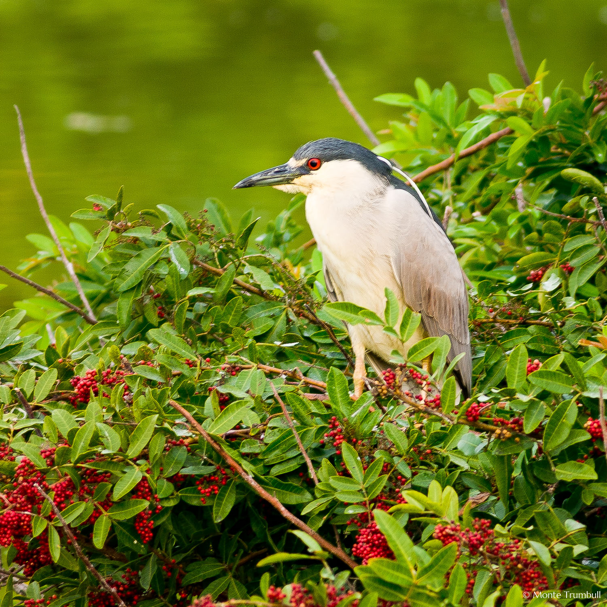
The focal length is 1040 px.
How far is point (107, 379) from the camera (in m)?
1.129
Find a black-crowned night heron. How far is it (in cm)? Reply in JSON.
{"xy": [377, 249], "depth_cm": 151.1}
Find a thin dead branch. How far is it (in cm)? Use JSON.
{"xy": [47, 218], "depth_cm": 133.9}
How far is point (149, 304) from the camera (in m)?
1.277
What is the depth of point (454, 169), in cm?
163.4
